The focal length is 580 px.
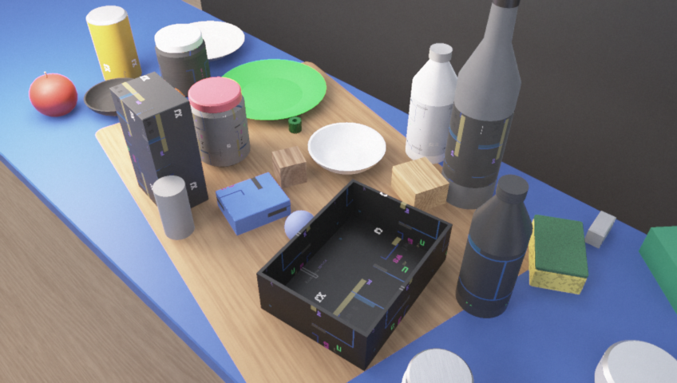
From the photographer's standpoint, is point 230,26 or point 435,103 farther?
point 230,26

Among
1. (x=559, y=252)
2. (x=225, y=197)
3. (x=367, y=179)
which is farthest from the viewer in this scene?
(x=367, y=179)

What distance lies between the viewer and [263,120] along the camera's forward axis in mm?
963

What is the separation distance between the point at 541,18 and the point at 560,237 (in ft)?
1.643

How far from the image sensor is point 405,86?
4.494 ft

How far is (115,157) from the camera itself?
2.917ft

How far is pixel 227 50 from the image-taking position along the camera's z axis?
112.2 cm

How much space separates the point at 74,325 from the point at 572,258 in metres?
1.464

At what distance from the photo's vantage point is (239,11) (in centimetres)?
167.8

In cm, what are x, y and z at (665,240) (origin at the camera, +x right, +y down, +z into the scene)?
(39.8, 6.0, 71.2)

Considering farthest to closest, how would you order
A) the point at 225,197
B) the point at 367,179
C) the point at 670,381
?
1. the point at 367,179
2. the point at 225,197
3. the point at 670,381

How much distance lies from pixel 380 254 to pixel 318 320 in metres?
0.155

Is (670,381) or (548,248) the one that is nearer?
(670,381)

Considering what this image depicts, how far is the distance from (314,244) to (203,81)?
0.298m

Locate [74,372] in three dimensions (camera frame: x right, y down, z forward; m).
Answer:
(-0.710, 0.487, 1.573)

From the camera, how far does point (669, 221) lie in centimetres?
107.6

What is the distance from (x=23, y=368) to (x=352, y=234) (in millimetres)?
1260

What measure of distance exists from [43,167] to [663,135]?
3.308ft

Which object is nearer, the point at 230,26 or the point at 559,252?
the point at 559,252

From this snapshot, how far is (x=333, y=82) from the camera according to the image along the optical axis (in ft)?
3.448

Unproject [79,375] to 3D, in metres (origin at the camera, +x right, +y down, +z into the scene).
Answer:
(-0.694, 0.493, 1.566)

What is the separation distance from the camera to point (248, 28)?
1.689 m

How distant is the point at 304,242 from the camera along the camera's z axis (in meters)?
0.705
